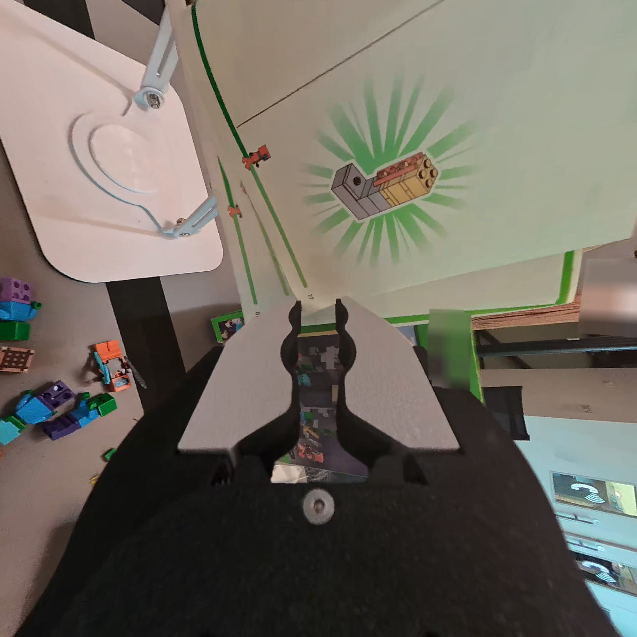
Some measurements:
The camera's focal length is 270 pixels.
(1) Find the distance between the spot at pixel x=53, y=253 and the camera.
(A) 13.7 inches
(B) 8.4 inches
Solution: (B)
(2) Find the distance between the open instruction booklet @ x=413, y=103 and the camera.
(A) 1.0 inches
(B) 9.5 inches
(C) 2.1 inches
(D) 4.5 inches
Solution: (D)
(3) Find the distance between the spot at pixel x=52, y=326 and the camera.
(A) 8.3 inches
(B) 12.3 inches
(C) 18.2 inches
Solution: (A)
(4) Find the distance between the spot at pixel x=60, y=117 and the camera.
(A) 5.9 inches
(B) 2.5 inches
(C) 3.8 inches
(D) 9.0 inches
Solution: (D)
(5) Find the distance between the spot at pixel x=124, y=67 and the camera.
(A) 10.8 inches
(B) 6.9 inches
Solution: (A)
